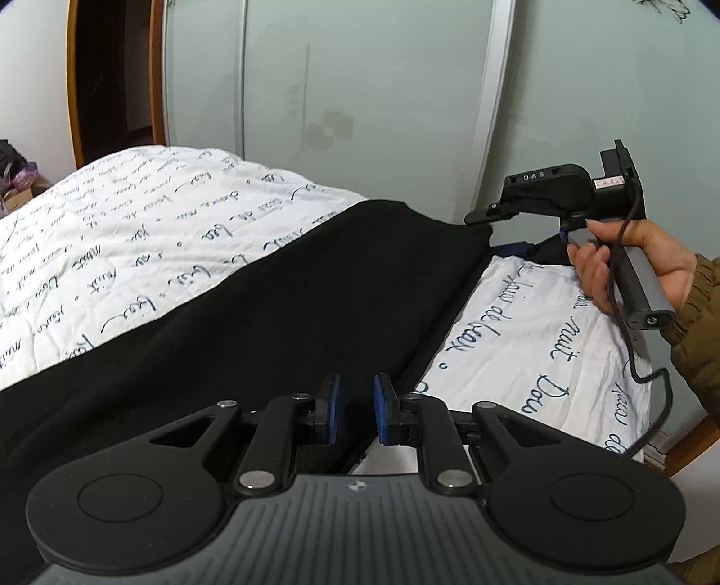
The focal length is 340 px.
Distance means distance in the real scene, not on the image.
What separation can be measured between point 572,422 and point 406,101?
0.625m

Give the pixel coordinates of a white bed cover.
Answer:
[112, 234]

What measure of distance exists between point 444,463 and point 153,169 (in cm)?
58.0

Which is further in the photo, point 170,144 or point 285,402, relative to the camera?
point 170,144

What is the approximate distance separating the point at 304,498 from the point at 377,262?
0.234 metres

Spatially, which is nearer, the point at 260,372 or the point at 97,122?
the point at 260,372

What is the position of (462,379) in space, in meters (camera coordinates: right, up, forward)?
(0.066, -0.049, 0.202)

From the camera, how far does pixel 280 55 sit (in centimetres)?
69.2

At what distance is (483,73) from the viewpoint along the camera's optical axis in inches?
18.14

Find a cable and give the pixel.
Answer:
[668, 389]

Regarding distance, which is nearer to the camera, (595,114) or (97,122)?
(595,114)

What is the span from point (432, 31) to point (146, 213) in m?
0.572

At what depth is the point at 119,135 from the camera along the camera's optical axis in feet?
8.804

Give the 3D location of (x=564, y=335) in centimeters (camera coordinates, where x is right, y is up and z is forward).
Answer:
(15.8, -2.7, 22.4)

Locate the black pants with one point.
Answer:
(279, 296)

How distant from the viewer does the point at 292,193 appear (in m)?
0.373

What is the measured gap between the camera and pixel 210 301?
0.227m

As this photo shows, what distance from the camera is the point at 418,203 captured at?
68.1 cm

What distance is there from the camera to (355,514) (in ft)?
0.168

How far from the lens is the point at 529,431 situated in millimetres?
78
